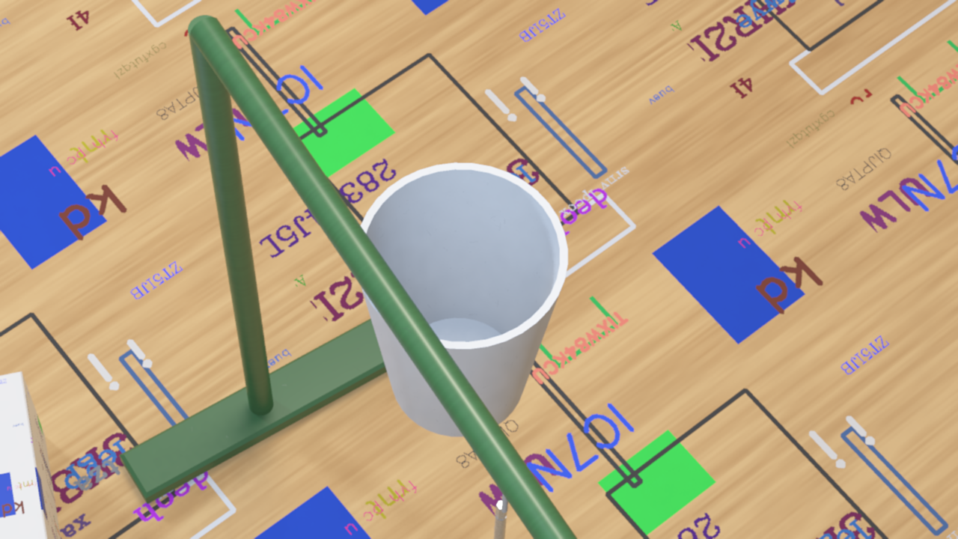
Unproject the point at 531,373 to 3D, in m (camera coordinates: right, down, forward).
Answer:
(0.030, 0.059, 1.261)

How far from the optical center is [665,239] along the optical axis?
4.280ft

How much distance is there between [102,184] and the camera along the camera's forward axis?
131.4cm

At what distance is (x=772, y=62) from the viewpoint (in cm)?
136.5

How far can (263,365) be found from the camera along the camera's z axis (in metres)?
1.183

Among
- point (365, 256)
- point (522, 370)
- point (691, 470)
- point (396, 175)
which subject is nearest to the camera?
point (365, 256)

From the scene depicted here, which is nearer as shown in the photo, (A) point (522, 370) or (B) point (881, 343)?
(A) point (522, 370)

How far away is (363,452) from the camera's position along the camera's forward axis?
1.236 meters

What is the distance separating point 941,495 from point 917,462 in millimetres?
23

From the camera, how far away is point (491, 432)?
2.716 feet

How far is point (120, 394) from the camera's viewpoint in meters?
1.250

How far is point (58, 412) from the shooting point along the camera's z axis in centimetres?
124.4

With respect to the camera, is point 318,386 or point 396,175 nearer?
point 318,386

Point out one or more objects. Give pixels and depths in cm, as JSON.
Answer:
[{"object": "cup", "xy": [468, 280], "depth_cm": 96.4}]

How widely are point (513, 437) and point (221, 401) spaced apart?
16.2 centimetres

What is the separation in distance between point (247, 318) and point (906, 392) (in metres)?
0.382

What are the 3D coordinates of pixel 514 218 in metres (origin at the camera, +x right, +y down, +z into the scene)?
(0.014, -0.021, 0.916)

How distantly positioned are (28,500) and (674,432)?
355 mm
